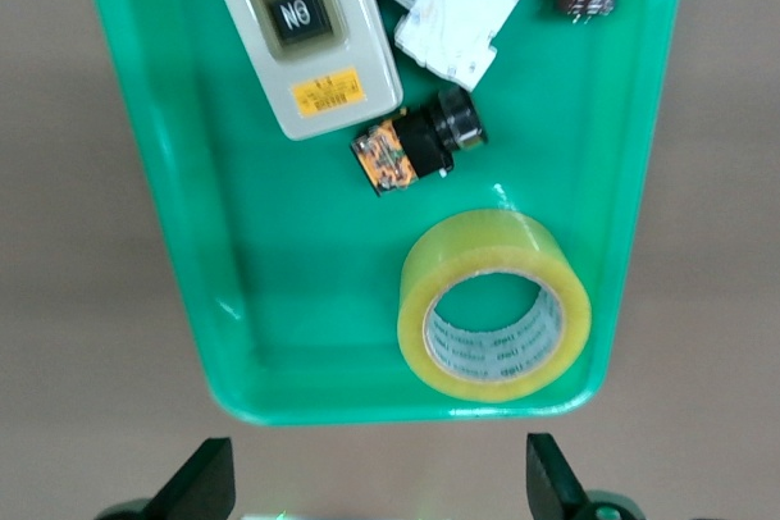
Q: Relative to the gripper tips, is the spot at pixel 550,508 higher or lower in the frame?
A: Lower
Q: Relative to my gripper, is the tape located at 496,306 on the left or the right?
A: Right
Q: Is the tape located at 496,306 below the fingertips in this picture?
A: No
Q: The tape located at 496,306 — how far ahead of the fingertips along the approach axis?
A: 17.6 cm
